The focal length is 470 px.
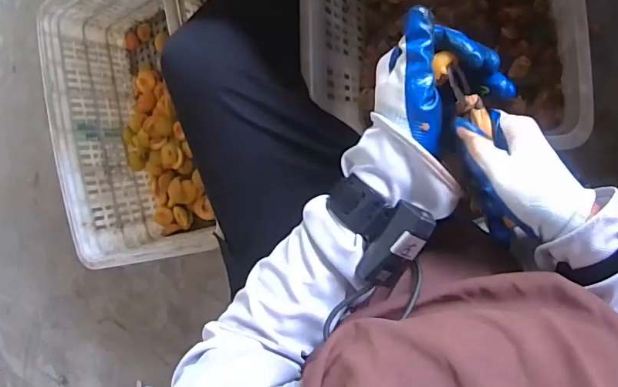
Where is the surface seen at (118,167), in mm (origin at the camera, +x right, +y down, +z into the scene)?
(-395, -39, 931)

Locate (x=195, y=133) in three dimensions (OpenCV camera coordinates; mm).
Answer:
(-115, -57, 465)

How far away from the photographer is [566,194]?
0.323m

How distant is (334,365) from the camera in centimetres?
29.3

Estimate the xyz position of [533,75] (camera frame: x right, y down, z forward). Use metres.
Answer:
(0.310, -0.153, 0.585)

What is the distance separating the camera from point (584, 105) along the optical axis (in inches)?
18.38

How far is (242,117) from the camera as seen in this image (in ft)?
1.470

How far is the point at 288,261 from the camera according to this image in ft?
1.297

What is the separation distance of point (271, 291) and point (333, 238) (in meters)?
0.069

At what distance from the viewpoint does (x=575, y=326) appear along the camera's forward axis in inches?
10.76

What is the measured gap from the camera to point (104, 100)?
92.3cm

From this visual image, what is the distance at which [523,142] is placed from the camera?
0.339 metres

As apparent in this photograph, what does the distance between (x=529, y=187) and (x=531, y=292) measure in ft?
0.268

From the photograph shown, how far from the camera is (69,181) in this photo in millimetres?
809
